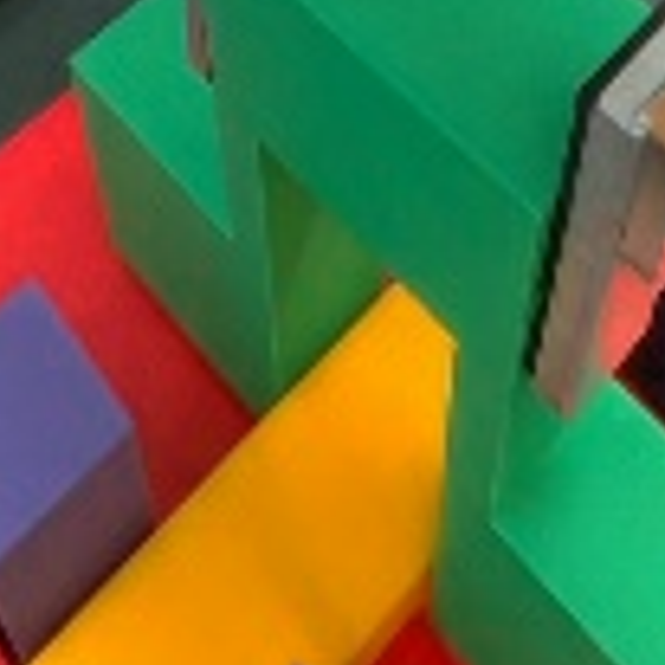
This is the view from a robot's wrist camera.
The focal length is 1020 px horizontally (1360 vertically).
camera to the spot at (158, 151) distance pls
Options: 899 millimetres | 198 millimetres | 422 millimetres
198 millimetres
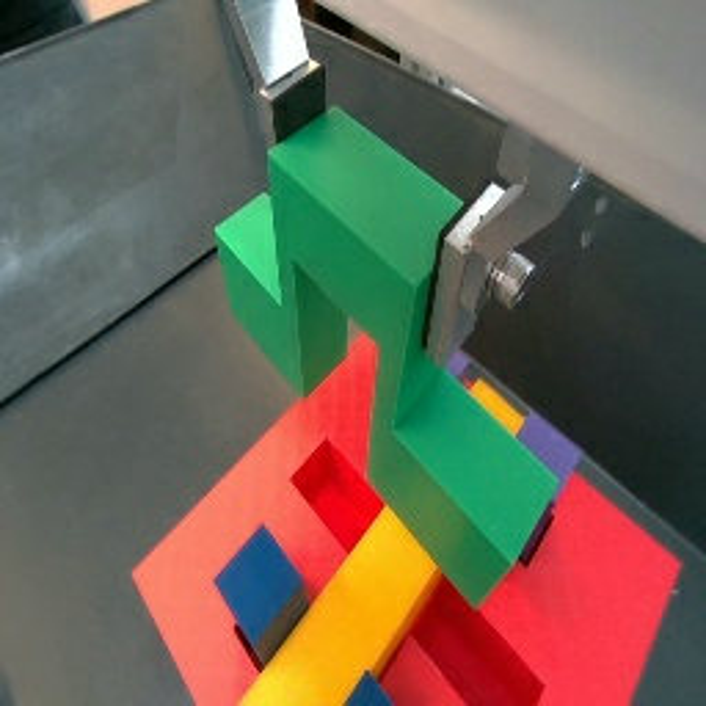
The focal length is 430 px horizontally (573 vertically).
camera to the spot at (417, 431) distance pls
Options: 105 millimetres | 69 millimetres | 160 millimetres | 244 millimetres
160 millimetres
